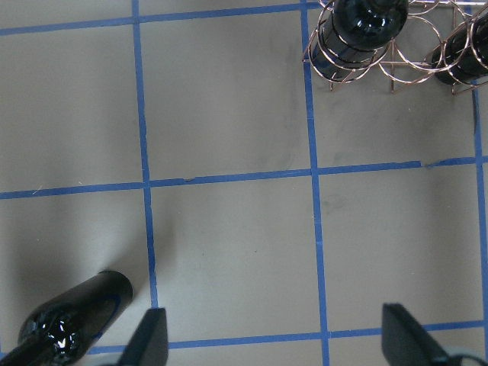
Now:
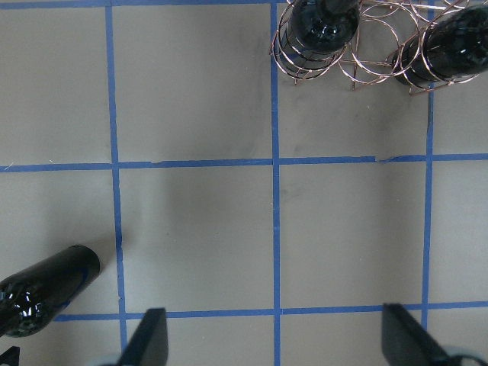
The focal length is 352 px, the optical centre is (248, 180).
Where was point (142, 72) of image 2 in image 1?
[171, 87]
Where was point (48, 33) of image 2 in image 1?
[76, 54]
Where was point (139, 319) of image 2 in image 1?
[175, 349]
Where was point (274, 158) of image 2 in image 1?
[313, 168]
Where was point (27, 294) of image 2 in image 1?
[61, 323]
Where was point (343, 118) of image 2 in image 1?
[383, 122]
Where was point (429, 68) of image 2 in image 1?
[480, 60]
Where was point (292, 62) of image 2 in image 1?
[333, 62]
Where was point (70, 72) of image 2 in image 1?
[99, 91]
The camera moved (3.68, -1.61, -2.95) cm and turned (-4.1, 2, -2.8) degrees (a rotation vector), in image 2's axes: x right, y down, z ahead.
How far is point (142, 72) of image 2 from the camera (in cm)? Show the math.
Match in image 1: (171, 87)
Lens distortion: small
Corrected for the turn = (171, 87) rotated by (4.1, -2, 2.8) degrees = (162, 54)
Disparity in x = 162 - 142 = 20 px
Pixels from centre = 162 - 248 = -86 px
Depth = (focal length × move right - pixels from centre × move ahead) / disparity = (352 × 3.68 - (-86) × (-2.95)) / 20 = (1295.36 - 253.7) / 20 = 1041.66 / 20 = 52.1 cm
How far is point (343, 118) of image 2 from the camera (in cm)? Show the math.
Match in image 1: (383, 122)
Lens distortion: small
Corrected for the turn = (383, 122) rotated by (4.1, -2, 2.8) degrees = (374, 103)
Disparity in x = 374 - 343 = 31 px
Pixels from centre = 374 - 248 = 126 px
Depth = (focal length × move right - pixels from centre × move ahead) / disparity = (352 × 3.68 - 126 × (-2.95)) / 31 = (1295.36 - (-371.7)) / 31 = 1667.06 / 31 = 53.8 cm
